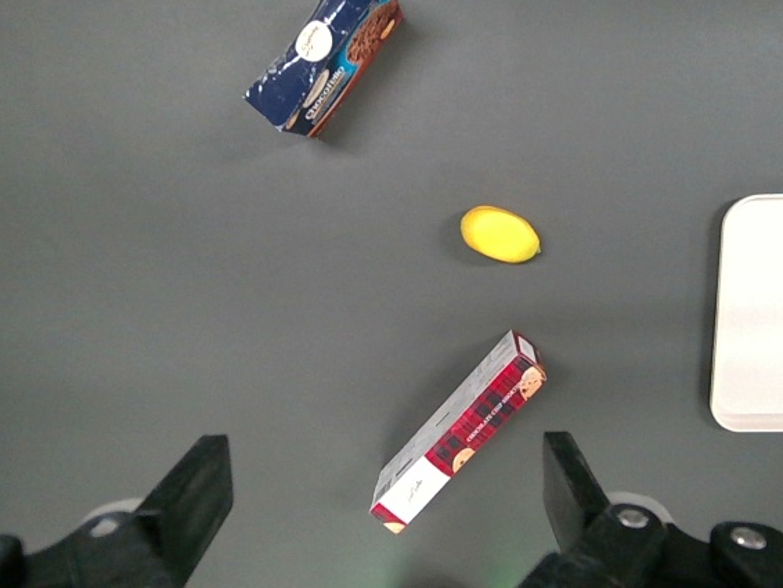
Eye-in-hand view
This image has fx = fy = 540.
- red cookie box visible? Answer yes or no.
- Yes.
